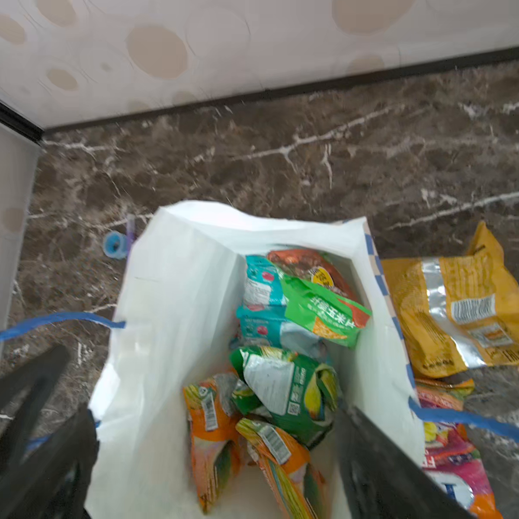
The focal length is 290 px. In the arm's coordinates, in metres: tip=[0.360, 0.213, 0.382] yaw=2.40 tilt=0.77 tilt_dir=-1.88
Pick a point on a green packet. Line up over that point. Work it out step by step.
Green packet: at (293, 384)
Going straight down, the gripper lands at: (305, 349)
Gap right in the image ≈ -0.013 m
Gap up in the image ≈ -0.035 m
Image right, in the arm's axes = (cos(yaw), sin(yaw)) = (cos(2.40), sin(2.40)) = (-0.737, 0.675)
Image up, in the arm's axes = (-sin(yaw), cos(yaw)) = (-0.675, -0.737)
Move = gap right × image right + gap up × image up = -0.013 × (-0.737, 0.675) + (-0.035) × (-0.675, -0.737) = (0.033, 0.017) m
New position = tip + move = (0.360, 0.213) + (0.033, 0.017) = (0.393, 0.230) m
Length of the move = √(0.033² + 0.017²) = 0.037 m
Lined up already (within 0.02 m)? 0.037 ≥ 0.02, so no
